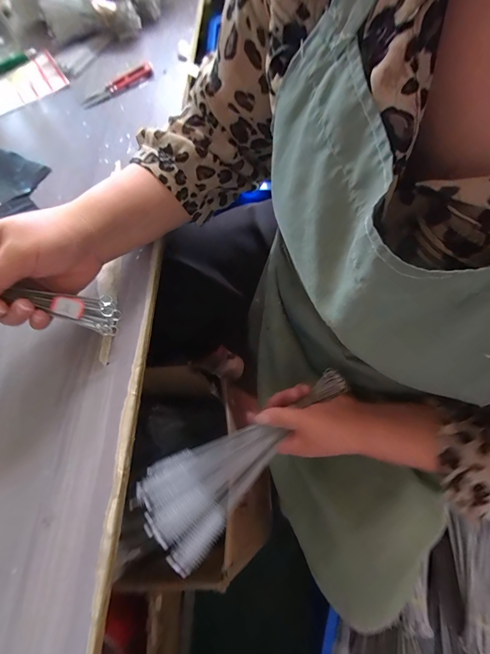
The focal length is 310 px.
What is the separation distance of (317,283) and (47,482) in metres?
0.274

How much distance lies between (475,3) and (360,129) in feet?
0.192

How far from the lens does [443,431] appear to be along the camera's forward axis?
0.954 feet

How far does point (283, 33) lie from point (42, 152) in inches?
15.11

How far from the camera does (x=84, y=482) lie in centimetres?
25.9

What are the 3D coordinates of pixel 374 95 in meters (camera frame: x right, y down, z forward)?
(0.063, -0.113, 0.152)

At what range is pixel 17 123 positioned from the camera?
17.76 inches

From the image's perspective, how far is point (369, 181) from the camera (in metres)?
0.165

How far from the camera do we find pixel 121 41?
1.710 ft

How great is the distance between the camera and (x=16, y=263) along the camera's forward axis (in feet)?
0.766

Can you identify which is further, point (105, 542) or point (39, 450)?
point (39, 450)

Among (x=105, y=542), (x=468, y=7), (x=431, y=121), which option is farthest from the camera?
(x=105, y=542)

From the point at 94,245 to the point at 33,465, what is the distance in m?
0.197

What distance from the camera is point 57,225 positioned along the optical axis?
0.246 meters

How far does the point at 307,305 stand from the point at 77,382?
26.4cm

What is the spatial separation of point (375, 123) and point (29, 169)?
1.449ft

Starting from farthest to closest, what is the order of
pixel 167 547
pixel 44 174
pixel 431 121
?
pixel 44 174
pixel 167 547
pixel 431 121

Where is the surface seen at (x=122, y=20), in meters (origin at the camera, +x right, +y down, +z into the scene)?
(-0.201, -0.502, 0.510)

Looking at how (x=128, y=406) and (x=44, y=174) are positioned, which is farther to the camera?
(x=44, y=174)

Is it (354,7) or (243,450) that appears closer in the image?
(354,7)

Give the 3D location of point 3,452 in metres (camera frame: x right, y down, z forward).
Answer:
(-0.213, 0.111, 0.275)

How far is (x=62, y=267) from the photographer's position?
0.259m

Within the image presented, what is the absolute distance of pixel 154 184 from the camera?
0.302 m
